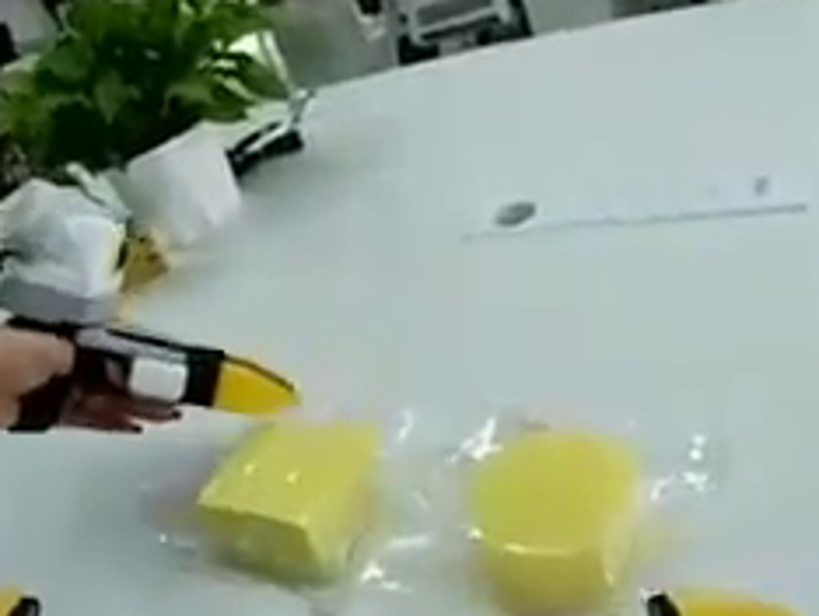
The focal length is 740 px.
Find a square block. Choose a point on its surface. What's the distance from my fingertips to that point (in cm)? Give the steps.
Where the fingertips would meet: at (402, 586), depth ≈ 12.8 cm
Square block: at (292, 495), depth ≈ 37.4 cm
Ahead = object depth - fingertip depth = 37.4 - 12.8 = 24.6 cm
Right of the fingertips ≈ -3.7 cm
Down from the fingertips ≈ 5.4 cm
Total distance = sqrt(ahead^2 + right^2 + down^2) = sqrt(24.6^2 + (-3.7)^2 + 5.4^2) = 25.5 cm
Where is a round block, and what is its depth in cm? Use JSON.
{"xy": [554, 516], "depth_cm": 29.5}
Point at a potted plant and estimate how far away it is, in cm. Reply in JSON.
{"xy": [134, 78], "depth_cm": 81.5}
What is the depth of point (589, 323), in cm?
45.8
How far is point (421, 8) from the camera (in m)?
3.352
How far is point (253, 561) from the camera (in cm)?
39.1
